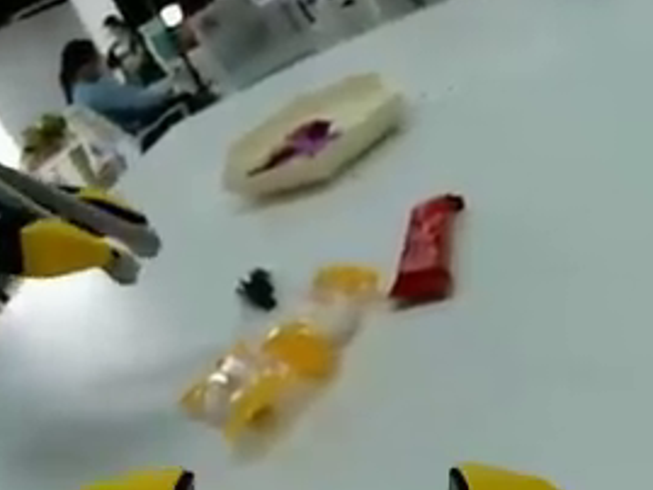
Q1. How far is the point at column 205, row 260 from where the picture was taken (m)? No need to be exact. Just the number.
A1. 0.46

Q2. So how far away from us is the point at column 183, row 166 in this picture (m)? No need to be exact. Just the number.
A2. 0.82

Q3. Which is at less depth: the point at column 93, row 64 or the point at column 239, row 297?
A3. point at column 239, row 297

